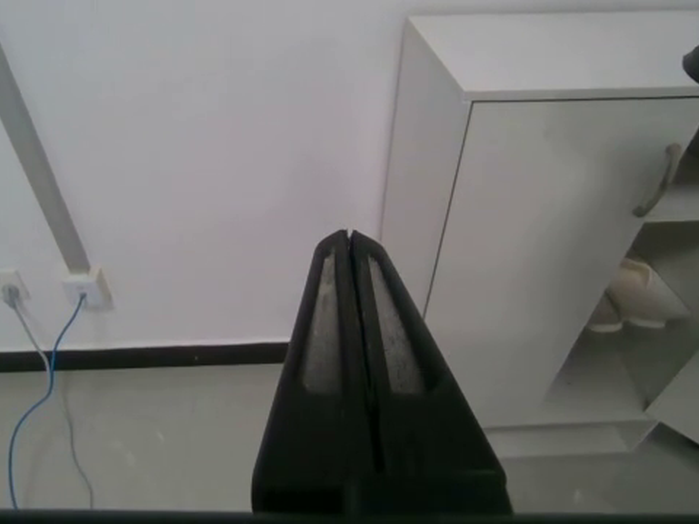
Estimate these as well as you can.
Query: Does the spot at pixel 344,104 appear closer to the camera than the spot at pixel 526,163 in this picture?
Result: no
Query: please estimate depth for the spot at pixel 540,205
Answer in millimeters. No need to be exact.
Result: 469 mm
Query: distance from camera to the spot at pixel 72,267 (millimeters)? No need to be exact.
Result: 739 mm
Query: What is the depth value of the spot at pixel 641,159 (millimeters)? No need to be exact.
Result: 453 mm
